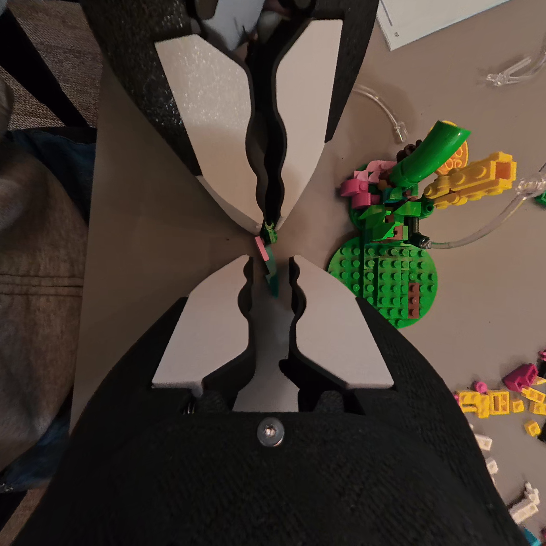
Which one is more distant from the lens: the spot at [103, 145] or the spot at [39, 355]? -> spot at [39, 355]
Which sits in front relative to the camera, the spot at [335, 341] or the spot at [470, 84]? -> spot at [335, 341]
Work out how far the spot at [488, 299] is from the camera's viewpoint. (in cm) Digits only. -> 16.8
